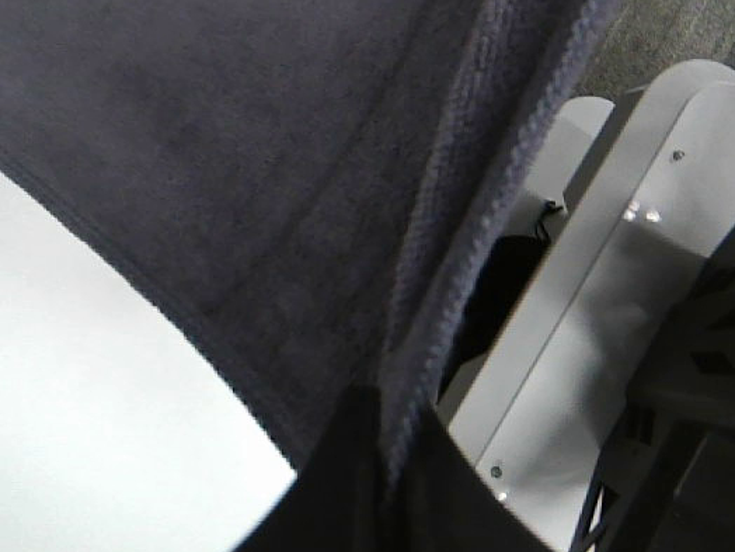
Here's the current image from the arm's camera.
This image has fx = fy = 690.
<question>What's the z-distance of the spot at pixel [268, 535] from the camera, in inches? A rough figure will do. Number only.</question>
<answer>3</answer>
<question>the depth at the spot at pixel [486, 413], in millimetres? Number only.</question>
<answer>541</answer>
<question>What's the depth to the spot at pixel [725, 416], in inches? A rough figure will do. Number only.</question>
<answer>14</answer>
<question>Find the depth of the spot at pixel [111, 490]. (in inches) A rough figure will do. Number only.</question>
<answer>12</answer>
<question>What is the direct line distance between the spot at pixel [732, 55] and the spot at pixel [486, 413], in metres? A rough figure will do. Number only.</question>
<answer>1.10</answer>
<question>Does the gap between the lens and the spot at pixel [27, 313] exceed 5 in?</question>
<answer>yes</answer>
